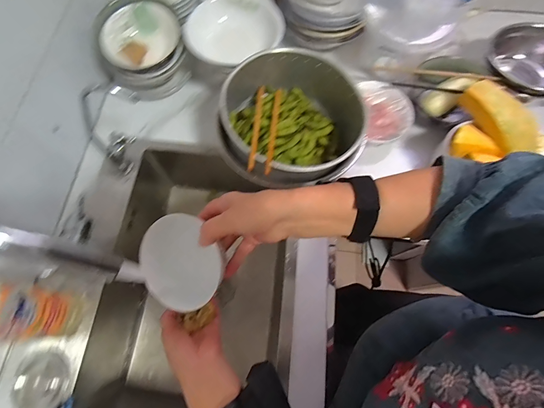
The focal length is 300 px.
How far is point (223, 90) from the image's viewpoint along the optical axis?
461 mm

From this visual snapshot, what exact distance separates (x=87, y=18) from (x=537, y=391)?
794mm

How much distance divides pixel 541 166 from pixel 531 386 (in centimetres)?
17.8

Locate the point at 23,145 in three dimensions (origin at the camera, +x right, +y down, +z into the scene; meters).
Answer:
(-0.411, -0.096, 0.464)

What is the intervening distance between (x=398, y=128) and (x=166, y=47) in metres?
0.469

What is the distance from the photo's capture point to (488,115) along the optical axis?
528 mm

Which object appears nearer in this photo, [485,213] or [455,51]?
[485,213]

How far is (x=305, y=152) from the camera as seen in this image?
0.495 metres

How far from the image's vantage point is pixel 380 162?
62.9cm

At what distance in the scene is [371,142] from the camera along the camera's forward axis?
1.912 feet

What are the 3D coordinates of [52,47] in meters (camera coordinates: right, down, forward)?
(-0.385, -0.273, 0.487)

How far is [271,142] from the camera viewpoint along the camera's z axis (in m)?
0.457

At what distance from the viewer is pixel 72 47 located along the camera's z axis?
20.59 inches

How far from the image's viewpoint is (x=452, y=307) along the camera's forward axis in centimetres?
44.6

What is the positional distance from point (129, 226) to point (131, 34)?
0.370 metres

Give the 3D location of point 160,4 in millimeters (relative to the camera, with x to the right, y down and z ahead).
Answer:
(-213, -379, 541)

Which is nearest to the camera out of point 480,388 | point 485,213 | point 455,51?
point 480,388

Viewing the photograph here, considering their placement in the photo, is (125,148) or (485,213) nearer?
(485,213)

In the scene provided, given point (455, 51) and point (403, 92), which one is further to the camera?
point (455, 51)

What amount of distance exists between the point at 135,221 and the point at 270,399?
0.407 meters

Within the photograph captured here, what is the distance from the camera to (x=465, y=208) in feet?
0.912

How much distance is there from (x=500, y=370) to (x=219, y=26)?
60.8 cm

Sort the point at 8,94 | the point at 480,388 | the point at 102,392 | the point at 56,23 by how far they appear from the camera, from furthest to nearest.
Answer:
the point at 102,392 → the point at 56,23 → the point at 8,94 → the point at 480,388
